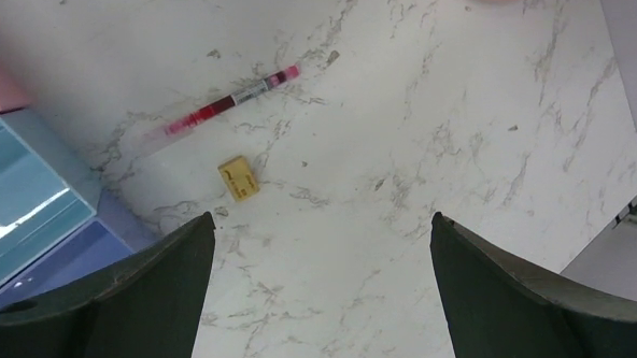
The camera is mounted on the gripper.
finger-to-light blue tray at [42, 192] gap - 0.248 m
